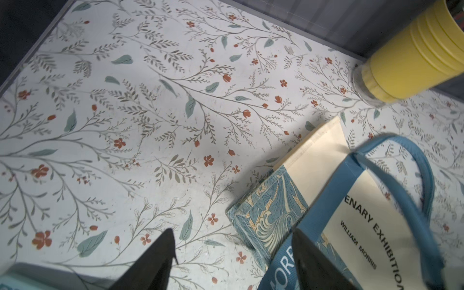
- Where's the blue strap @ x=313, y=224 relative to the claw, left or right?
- Right
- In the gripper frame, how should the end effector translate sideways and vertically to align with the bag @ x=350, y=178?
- 209 mm right, then 92 mm down
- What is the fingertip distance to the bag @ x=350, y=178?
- 283 mm
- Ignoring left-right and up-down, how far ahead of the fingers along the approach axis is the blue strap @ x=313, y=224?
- 101 mm
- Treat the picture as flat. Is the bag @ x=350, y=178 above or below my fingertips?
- Above
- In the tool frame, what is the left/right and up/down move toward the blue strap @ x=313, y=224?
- 119 mm right, then 117 mm down
